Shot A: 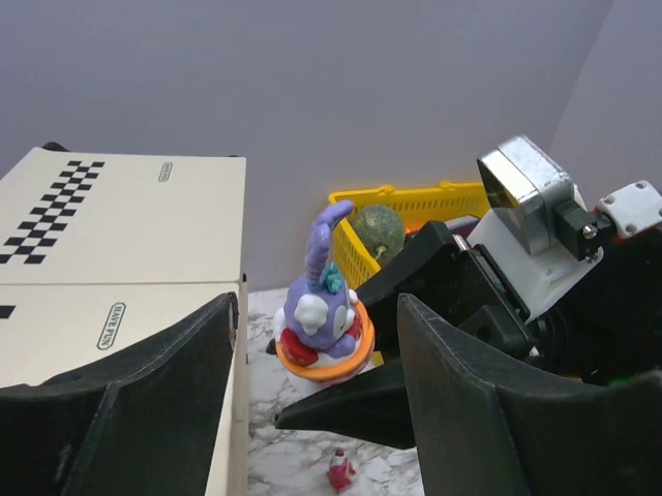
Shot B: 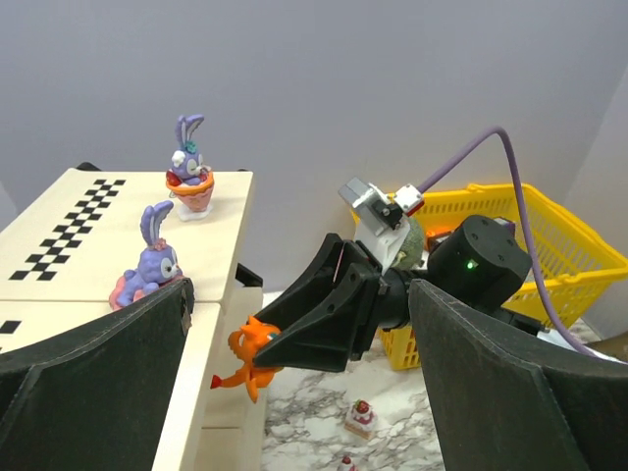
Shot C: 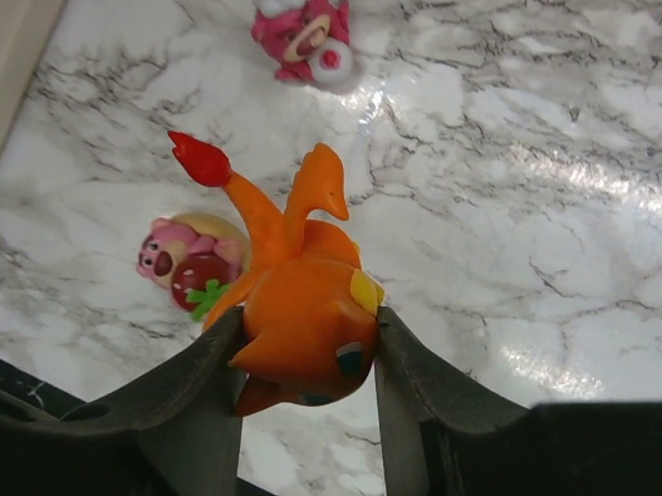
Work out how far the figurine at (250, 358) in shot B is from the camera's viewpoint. around 33.5 centimetres
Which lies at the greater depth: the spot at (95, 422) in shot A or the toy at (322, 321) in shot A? the toy at (322, 321) in shot A
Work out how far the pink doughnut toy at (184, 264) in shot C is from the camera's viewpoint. around 24.8 centimetres
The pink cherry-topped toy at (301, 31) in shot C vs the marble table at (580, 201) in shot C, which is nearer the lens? the pink cherry-topped toy
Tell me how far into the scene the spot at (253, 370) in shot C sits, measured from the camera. around 11.7 centimetres
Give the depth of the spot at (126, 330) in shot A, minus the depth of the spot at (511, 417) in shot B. 21.2 centimetres
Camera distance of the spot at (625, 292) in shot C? around 25.5 centimetres
